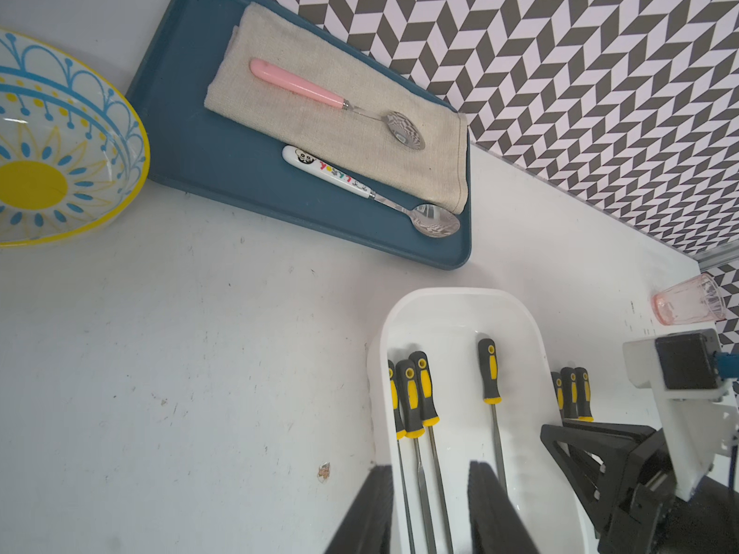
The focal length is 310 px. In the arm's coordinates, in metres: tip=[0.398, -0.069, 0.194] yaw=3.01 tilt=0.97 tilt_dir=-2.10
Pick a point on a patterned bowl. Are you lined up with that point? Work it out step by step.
Patterned bowl: pixel (38, 139)
Where the gripper would land, going straight down: (293, 443)
Gap right in the image ≈ -0.198 m
Gap up in the image ≈ 0.186 m
Image right, in the arm's axes = (cos(yaw), sin(yaw)) = (cos(3.01), sin(3.01)) = (-0.991, 0.131)
Image up, in the arm's axes = (-sin(yaw), cos(yaw)) = (-0.131, -0.991)
Move = gap right · image right + gap up · image up = -0.198 · (-0.991, 0.131) + 0.186 · (-0.131, -0.991) = (0.172, -0.210) m
Target = tip + move = (0.398, -0.069) + (0.172, -0.210) = (0.570, -0.279) m
Length of the move = √(0.172² + (-0.210)²) = 0.271 m
Lined up (within 0.02 m)? 0.271 ≥ 0.02, so no
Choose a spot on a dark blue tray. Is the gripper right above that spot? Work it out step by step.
Dark blue tray: pixel (193, 154)
Where the gripper would land, going straight down: (293, 443)
Gap right in the image ≈ -0.113 m
Gap up in the image ≈ 0.215 m
Image right, in the arm's axes = (cos(yaw), sin(yaw)) = (cos(3.01), sin(3.01)) = (-0.991, 0.131)
Image up, in the arm's axes = (-sin(yaw), cos(yaw)) = (-0.131, -0.991)
Move = gap right · image right + gap up · image up = -0.113 · (-0.991, 0.131) + 0.215 · (-0.131, -0.991) = (0.084, -0.228) m
Target = tip + move = (0.398, -0.069) + (0.084, -0.228) = (0.482, -0.297) m
Length of the move = √(0.084² + (-0.228)²) = 0.243 m
Lined up (within 0.02 m)? 0.243 ≥ 0.02, so no
